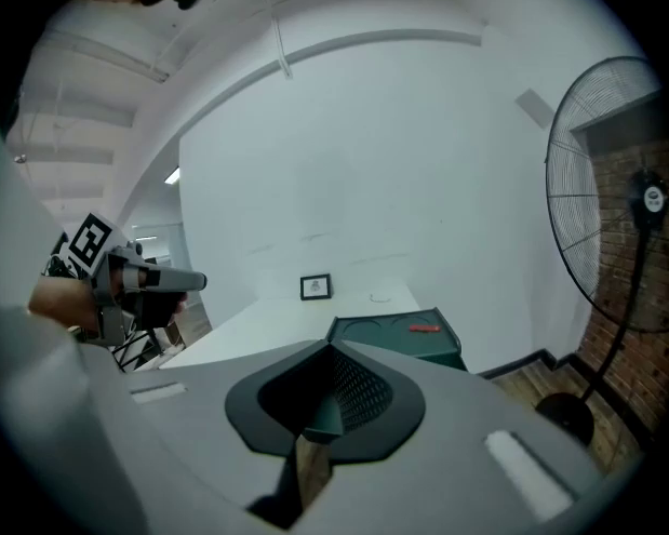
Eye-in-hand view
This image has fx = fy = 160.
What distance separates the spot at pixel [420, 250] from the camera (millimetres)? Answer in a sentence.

The depth at the spot at pixel [420, 250] is 645 mm.

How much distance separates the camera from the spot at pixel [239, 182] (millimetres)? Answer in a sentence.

The spot at pixel [239, 182] is at a depth of 757 mm.

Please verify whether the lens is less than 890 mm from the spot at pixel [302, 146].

yes

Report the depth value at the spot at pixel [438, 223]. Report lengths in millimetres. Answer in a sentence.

From the viewpoint of this photo, the spot at pixel [438, 223] is 604 mm away.

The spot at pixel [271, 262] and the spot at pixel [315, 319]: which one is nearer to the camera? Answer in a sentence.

Of the spot at pixel [271, 262] and the spot at pixel [315, 319], the camera is closer to the spot at pixel [315, 319].

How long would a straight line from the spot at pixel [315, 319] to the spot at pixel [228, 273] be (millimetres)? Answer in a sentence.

The segment joining the spot at pixel [315, 319] and the spot at pixel [228, 273] has a length of 688 mm.

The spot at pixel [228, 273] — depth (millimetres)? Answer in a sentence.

The estimated depth of the spot at pixel [228, 273] from the camera is 906 mm.

